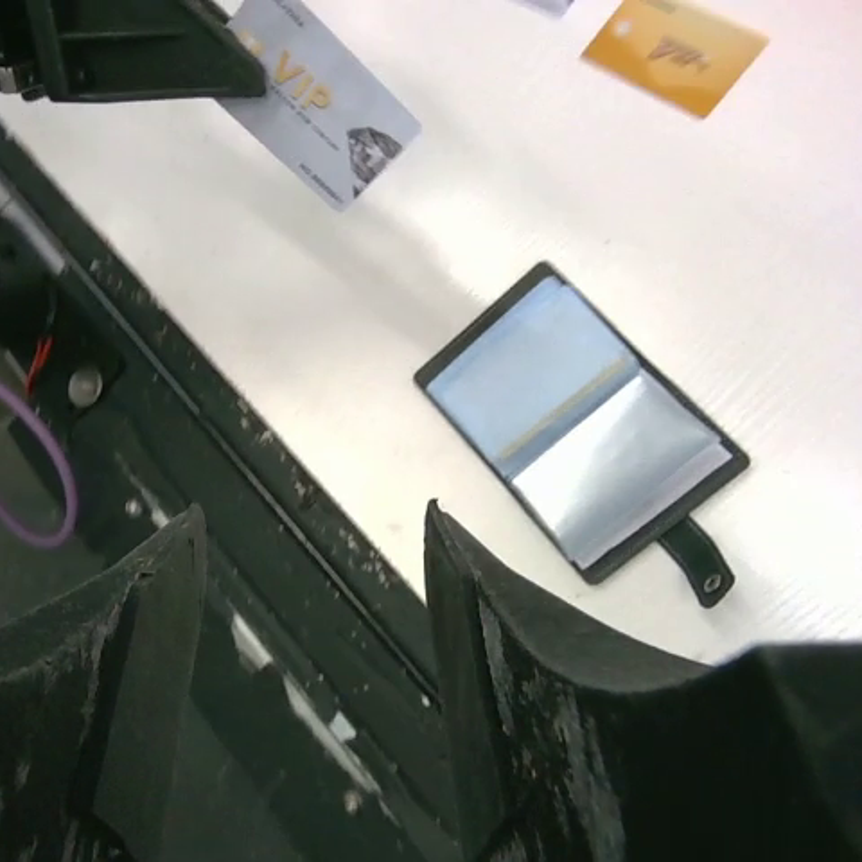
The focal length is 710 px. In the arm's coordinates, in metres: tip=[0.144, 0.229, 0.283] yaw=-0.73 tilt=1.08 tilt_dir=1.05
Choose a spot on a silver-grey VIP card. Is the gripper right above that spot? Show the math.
Silver-grey VIP card: at (327, 117)
Going straight down, the gripper lands at: (512, 544)
Offset right in the image ≈ -0.043 m
Offset up in the image ≈ 0.177 m
Image right, in the arm's axes = (cos(yaw), sin(yaw)) = (cos(-0.73), sin(-0.73)) = (0.745, -0.667)
Image up, in the arm's axes = (-sin(yaw), cos(yaw)) = (0.667, 0.745)
Move = offset right · image right + offset up · image up = -0.043 · (0.745, -0.667) + 0.177 · (0.667, 0.745) = (0.086, 0.161) m
New position = tip + move = (0.144, 0.229) + (0.086, 0.161) = (0.230, 0.390) m
Distance to move = √(0.086² + 0.161²) = 0.183 m
Lined up (within 0.02 m)? 0.183 ≥ 0.02, so no
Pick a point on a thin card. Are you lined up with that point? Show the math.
Thin card: at (686, 54)
Going straight down, the gripper lands at: (512, 544)
Offset right in the image ≈ 0.114 m
Offset up in the image ≈ 0.273 m
Image right, in the arm's axes = (cos(yaw), sin(yaw)) = (cos(-0.73), sin(-0.73)) = (0.745, -0.667)
Image up, in the arm's axes = (-sin(yaw), cos(yaw)) = (0.667, 0.745)
Move = offset right · image right + offset up · image up = 0.114 · (0.745, -0.667) + 0.273 · (0.667, 0.745) = (0.267, 0.127) m
New position = tip + move = (0.144, 0.229) + (0.267, 0.127) = (0.411, 0.356) m
Distance to move = √(0.267² + 0.127²) = 0.296 m
Lined up (within 0.02 m)? 0.296 ≥ 0.02, so no
